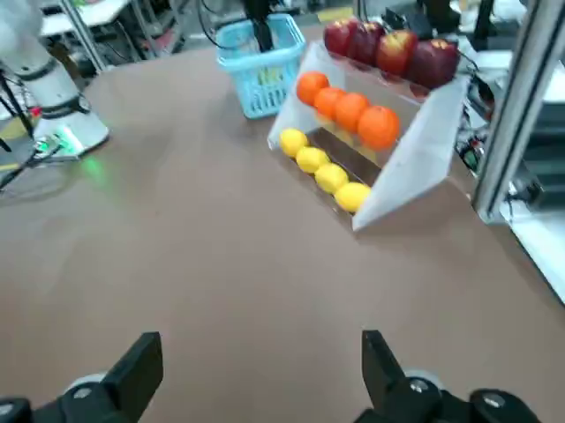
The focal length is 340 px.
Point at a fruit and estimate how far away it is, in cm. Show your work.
Position in the image: (380, 122)
Endpoints: (378, 106), (378, 149)
Size in the image = 149 − 106 = 43 px
True size ≈ 7.7 cm
Distance = focal length × true size / size in the image = 340 × 7.7 / 43 = 60.9 cm
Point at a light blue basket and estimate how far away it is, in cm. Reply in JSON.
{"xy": [263, 77], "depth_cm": 88.4}
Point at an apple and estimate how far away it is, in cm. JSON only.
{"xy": [397, 46], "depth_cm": 56.8}
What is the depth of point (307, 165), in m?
0.74
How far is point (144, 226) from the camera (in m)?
0.73
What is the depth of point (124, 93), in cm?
126.1
